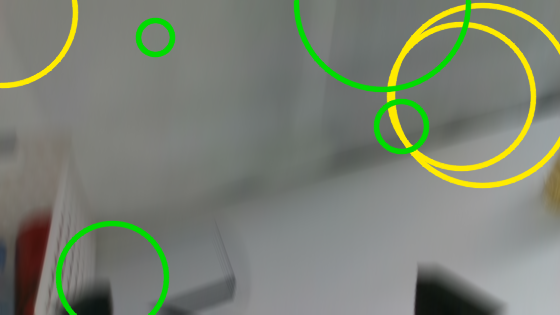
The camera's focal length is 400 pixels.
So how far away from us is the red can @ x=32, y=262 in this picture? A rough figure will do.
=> 382 mm
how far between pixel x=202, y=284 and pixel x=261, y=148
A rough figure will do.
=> 176 mm
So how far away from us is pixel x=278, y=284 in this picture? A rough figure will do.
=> 445 mm
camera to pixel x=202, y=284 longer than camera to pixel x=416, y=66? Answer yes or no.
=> no
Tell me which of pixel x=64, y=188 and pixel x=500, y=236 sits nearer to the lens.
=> pixel x=64, y=188
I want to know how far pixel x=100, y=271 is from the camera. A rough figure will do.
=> 456 mm
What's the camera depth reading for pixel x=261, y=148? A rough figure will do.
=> 501 mm
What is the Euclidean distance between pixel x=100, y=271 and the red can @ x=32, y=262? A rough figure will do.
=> 87 mm
